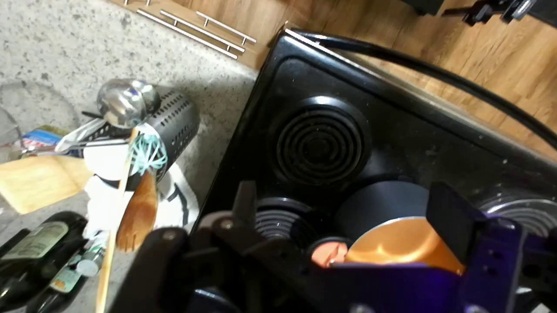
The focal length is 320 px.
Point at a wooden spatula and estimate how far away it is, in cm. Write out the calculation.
Location: (140, 214)
Endpoints: (127, 251), (154, 177)
Size in pixels = sqrt((154 - 127)^2 + (251 - 177)^2) = 79 px
Actual size ≈ 10.5 cm
Depth = focal length * actual size / size in pixels = 320 * 10.5 / 79 = 42.5 cm
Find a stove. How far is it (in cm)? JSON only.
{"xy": [343, 129], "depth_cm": 55.7}
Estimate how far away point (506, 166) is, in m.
0.585
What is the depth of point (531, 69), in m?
1.566
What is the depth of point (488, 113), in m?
1.634
